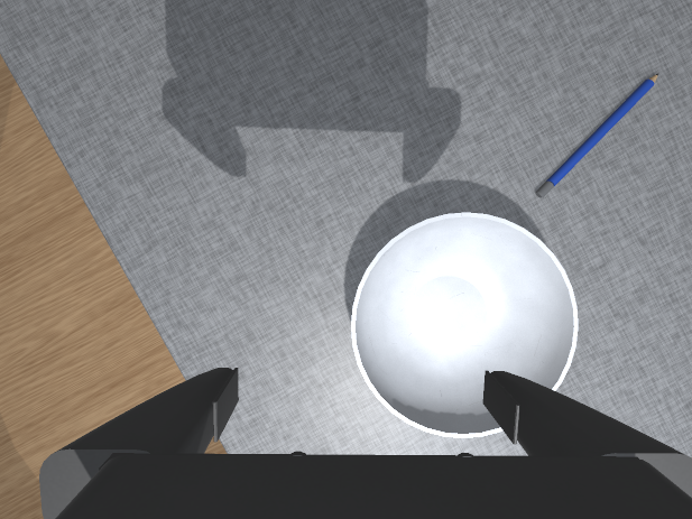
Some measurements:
Please determine whether the spot at (437, 452) is closer to the camera than the spot at (57, 339). Yes or no?
=> Yes
Compute the depth of the bowl seen at (461, 320) in camera coordinates. (in centimeters)
=> 30.9 cm
From the camera, how far is the pen seen at (596, 136) in centimeters?
=> 30.0 cm
How far off is the spot at (639, 244) from whoever took this picture in centimeters?
=> 31.1 cm
